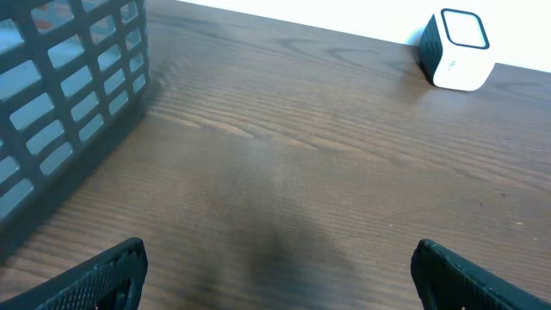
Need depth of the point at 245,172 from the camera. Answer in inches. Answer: roughly 11.1 inches
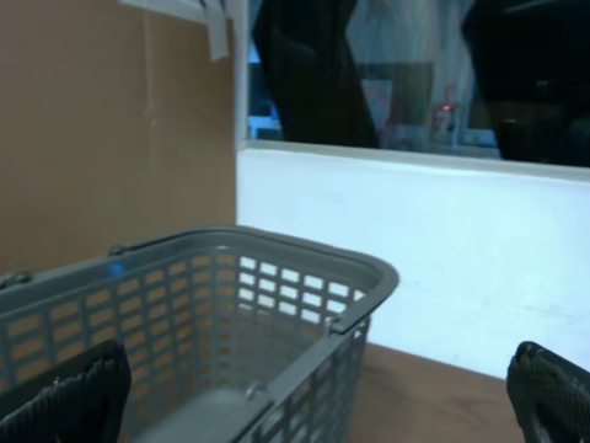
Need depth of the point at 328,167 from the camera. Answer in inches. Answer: roughly 30.1 inches
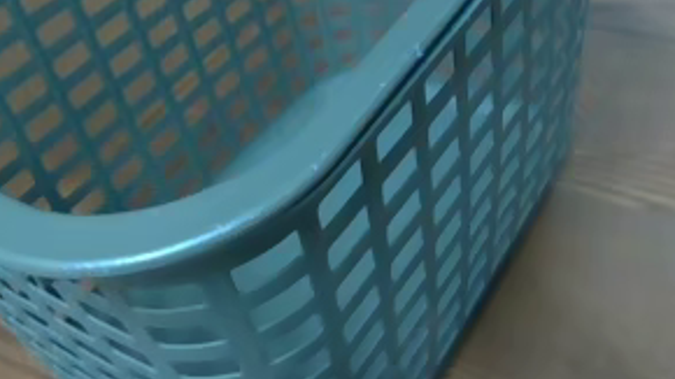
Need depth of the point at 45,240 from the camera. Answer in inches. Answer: roughly 7.9 inches
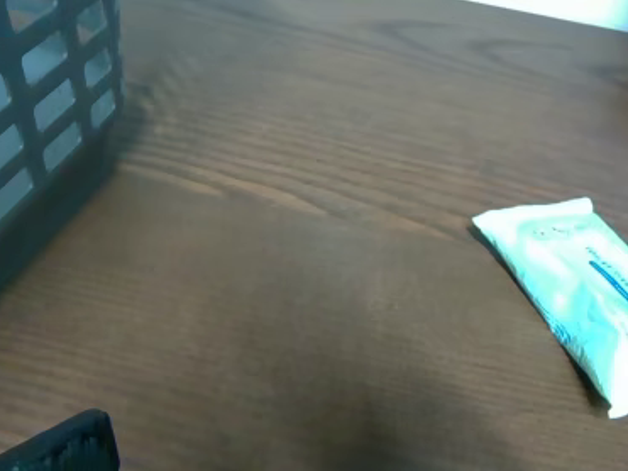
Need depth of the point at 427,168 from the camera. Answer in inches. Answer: roughly 13.9 inches
